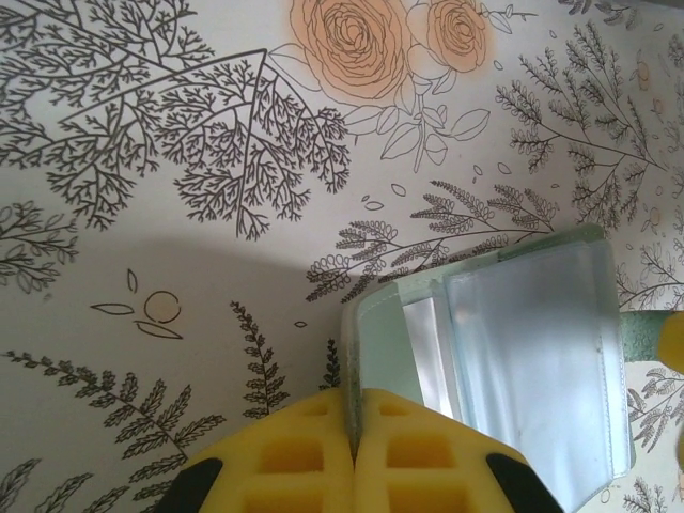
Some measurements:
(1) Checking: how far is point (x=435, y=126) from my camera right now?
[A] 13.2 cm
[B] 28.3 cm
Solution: A
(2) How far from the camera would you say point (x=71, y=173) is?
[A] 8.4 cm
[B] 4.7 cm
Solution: A
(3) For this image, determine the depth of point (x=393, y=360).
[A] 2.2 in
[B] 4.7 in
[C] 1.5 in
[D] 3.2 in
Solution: B
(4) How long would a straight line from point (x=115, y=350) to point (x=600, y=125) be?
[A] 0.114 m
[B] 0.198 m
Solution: B
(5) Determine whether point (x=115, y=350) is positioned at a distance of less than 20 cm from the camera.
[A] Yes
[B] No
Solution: A
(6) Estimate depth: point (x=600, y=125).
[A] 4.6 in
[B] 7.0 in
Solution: B
